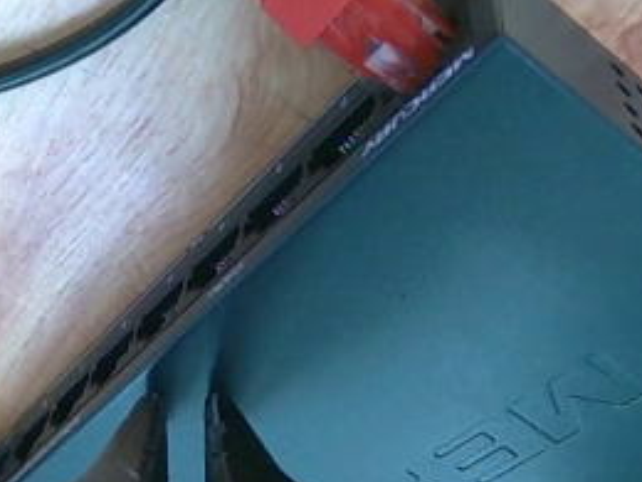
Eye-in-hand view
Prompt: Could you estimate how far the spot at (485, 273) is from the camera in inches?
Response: 4.9

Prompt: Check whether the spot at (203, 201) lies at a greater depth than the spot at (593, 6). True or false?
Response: true

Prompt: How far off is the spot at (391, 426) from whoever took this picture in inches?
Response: 5.7

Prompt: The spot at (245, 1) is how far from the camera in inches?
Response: 5.1

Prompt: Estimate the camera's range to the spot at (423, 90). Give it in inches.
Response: 4.5

